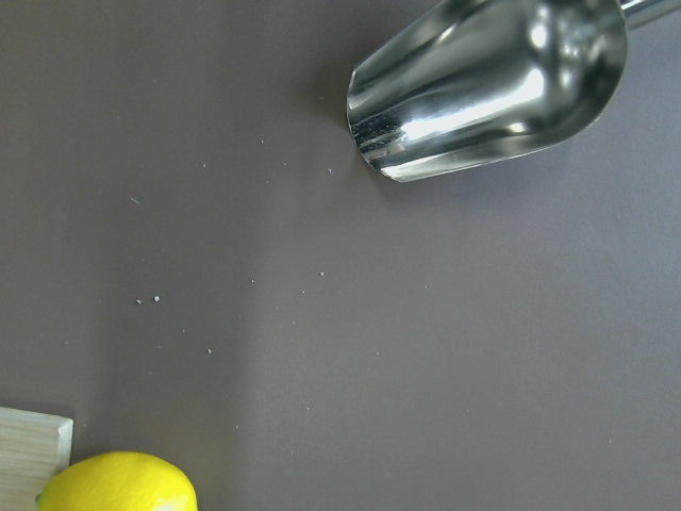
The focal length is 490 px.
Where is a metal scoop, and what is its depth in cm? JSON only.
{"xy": [487, 80], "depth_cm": 27.5}
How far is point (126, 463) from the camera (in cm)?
28.5
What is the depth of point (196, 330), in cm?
31.0
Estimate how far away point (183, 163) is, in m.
0.298
